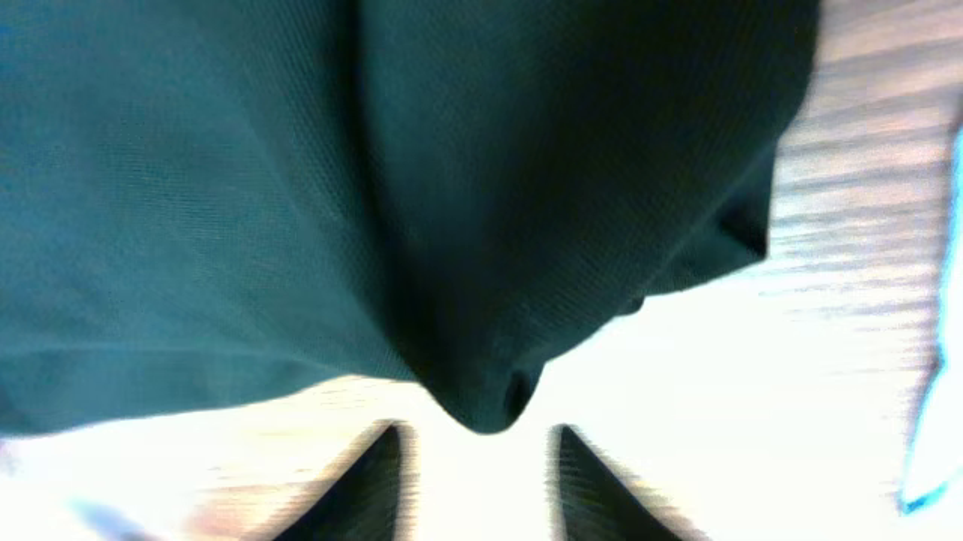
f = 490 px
On a centred gripper, which side is a bumper pad against the black cloth at (336, 187) least needed, right or left? Answer: Right
If the image were mirrored left to right before planning, on which side, right or left, would the black cloth at (336, 187) appear? Answer: Right
Which side of the light blue garment at (935, 460) would you tap to send it away from the middle of the picture, left or right? Answer: Left
